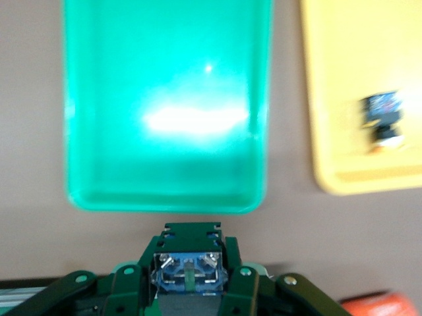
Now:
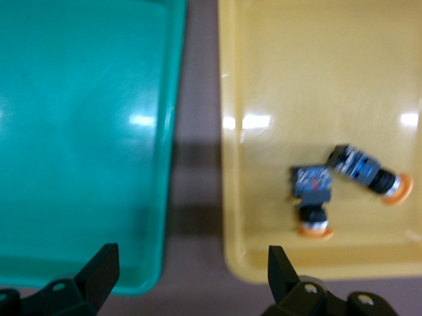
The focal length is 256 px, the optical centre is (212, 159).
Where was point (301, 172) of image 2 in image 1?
[375, 99]
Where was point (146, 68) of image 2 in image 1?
[240, 28]
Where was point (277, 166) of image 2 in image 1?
[351, 99]
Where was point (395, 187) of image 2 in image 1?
out of view
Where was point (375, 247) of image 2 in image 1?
out of view
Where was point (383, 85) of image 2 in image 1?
out of view
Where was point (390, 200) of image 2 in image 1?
out of view
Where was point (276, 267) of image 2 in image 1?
on the gripper
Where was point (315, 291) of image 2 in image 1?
on the gripper
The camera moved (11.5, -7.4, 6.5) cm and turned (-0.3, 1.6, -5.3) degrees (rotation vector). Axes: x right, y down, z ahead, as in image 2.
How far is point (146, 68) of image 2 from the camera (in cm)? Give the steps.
Same point in image 1: (240, 28)
Lens distortion: small
Without the rotation = (240, 28) rotated by (0.3, -1.6, 5.3) degrees = (245, 30)
Parallax in x = 245 - 146 = 99 px
Pixels from centre = 245 - 212 = 33 px
Depth = (focal length × move right - pixels from centre × move ahead) / parallax = (256 × 11.5 - 33 × 6.5) / 99 = (2944 - 214.5) / 99 = 2729.5 / 99 = 27.6 cm
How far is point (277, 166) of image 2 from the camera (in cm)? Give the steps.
Same point in image 1: (351, 99)
Lens distortion: small
Without the rotation = (351, 99) rotated by (0.3, -1.6, 5.3) degrees = (347, 111)
Parallax in x = 347 - 277 = 70 px
Pixels from centre = 347 - 212 = 135 px
Depth = (focal length × move right - pixels from centre × move ahead) / parallax = (256 × 11.5 - 135 × 6.5) / 70 = (2944 - 877.5) / 70 = 2066.5 / 70 = 29.5 cm
